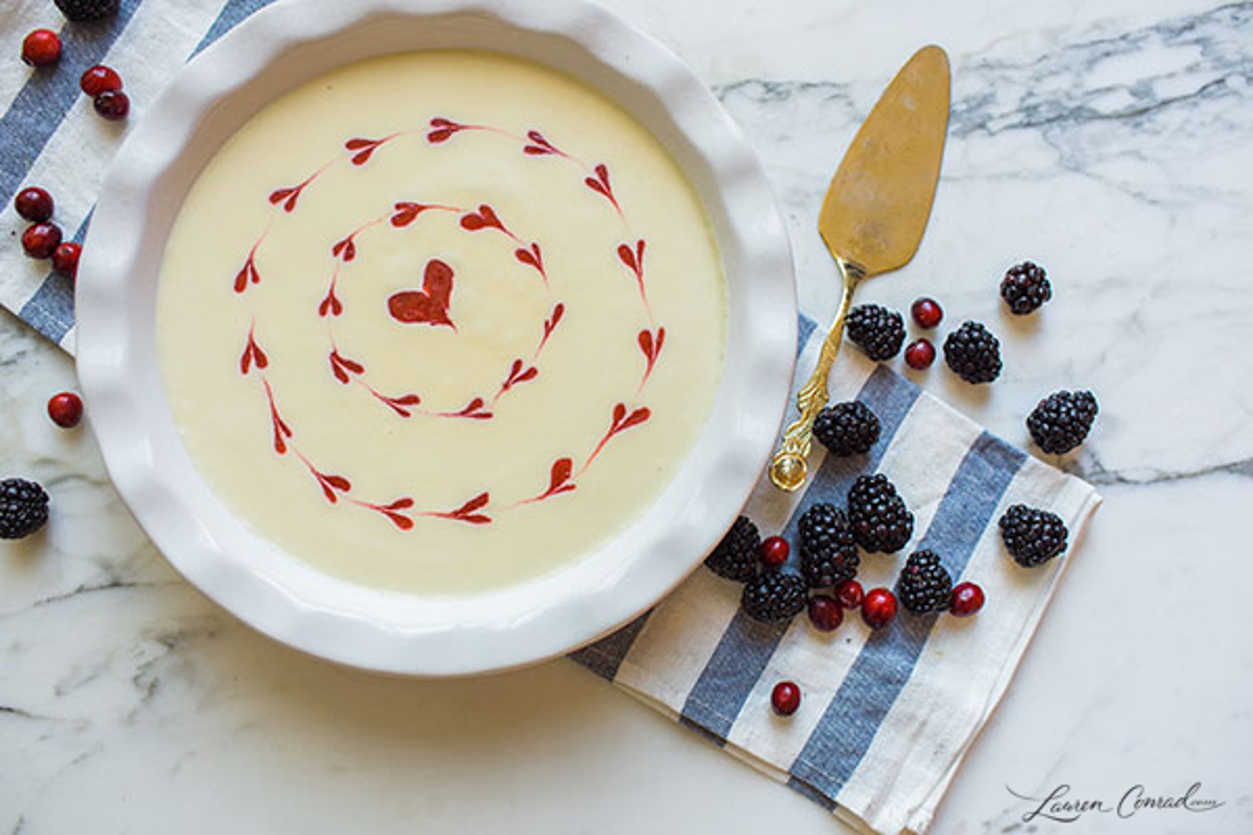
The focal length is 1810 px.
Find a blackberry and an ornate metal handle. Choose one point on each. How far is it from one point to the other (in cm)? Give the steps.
Blackberry: pixel (825, 547), depth ≈ 70.7 cm
Ornate metal handle: pixel (813, 393), depth ≈ 71.8 cm
Difference in the image plane ≈ 6.1 cm
Depth difference = 71.8 − 70.7 = 1.1 cm
Distance = √(difference in the image plane² + depth difference²) = √(6.1² + 1.1²) = 6.2 cm
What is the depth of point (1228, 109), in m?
0.757
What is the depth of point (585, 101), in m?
0.705
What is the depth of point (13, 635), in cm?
72.1
